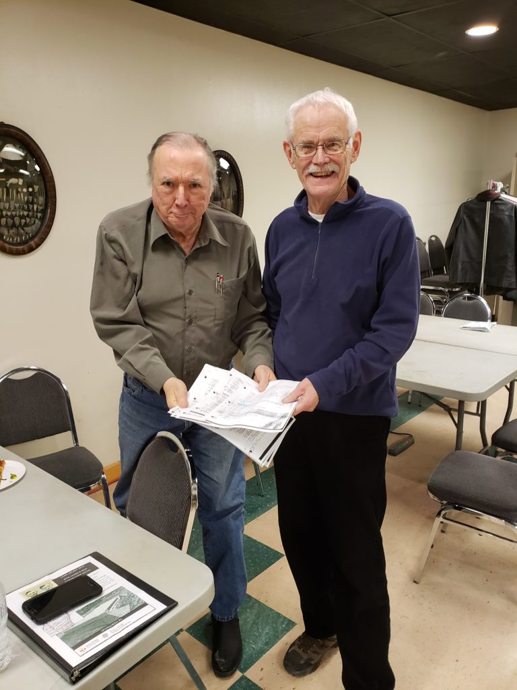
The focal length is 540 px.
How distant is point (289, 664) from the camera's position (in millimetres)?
1759

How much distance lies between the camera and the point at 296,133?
1326mm

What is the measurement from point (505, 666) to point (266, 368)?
131 centimetres

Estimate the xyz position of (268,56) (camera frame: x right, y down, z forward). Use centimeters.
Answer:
(7, -204, 378)

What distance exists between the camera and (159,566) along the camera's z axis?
3.53ft

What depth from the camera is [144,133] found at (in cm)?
304

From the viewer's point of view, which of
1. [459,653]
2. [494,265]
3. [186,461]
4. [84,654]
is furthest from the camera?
[494,265]

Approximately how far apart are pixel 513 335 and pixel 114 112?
8.64ft

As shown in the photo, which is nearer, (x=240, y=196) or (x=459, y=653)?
(x=459, y=653)

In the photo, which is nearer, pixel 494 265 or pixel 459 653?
pixel 459 653

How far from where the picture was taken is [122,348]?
151 centimetres

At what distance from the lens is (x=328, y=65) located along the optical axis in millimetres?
4293

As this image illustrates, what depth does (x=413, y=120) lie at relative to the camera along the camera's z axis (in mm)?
5574

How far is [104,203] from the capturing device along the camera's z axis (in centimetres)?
290

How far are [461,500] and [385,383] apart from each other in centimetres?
88

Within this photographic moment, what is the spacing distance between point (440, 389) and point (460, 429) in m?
0.53

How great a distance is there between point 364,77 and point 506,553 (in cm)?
404

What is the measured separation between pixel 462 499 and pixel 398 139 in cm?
435

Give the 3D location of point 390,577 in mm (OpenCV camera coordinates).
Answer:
(552, 973, 2246)

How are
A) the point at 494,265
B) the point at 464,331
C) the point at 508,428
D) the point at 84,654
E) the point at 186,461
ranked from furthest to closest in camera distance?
the point at 494,265
the point at 464,331
the point at 508,428
the point at 186,461
the point at 84,654

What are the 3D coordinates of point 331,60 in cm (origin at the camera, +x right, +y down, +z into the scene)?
(58, -225, 424)

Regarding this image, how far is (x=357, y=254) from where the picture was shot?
1.33 m
